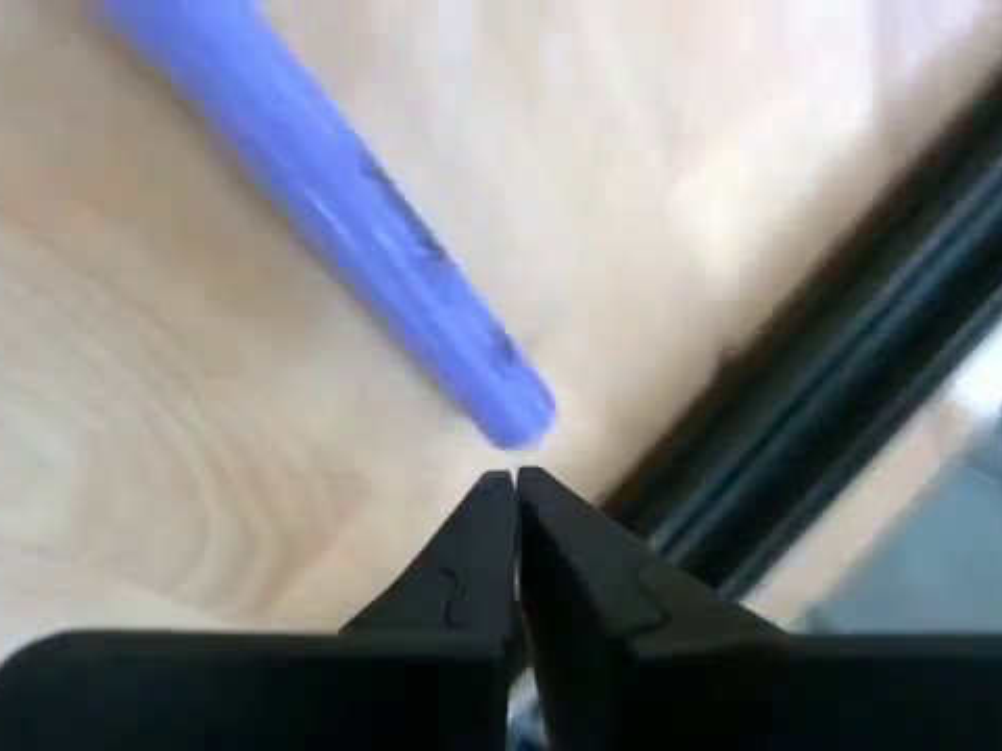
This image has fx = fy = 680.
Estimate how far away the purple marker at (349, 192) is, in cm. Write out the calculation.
Actual size ≈ 1.8 cm
Edge pixels: (301, 236), (380, 165)
Size in pixels = sqrt((380 - 301)^2 + (236 - 165)^2) = 106 px
Depth = focal length * actual size / size in pixels = 680 * 1.8 / 106 = 11.5 cm
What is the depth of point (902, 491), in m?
0.28
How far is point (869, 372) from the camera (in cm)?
20.6
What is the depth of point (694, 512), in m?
0.19
